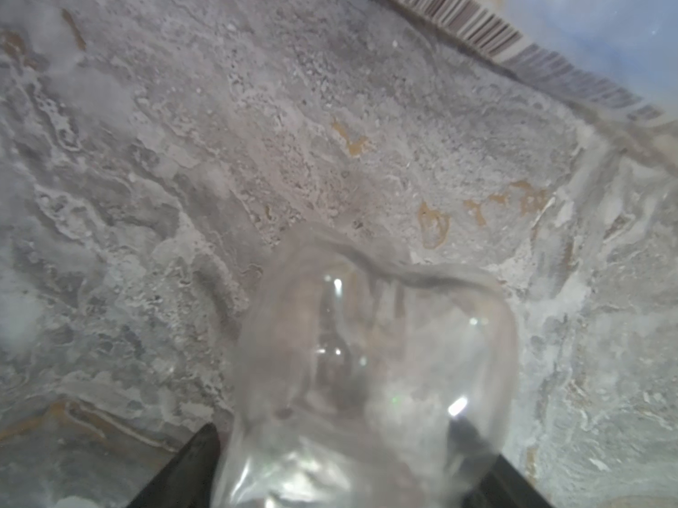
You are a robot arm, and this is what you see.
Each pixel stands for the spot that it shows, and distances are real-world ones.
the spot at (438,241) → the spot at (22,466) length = 157 mm.
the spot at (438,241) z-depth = 119 mm.
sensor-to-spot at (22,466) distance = 93 mm.
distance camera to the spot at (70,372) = 94 mm.
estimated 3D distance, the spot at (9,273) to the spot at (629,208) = 233 mm.
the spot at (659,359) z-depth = 148 mm.
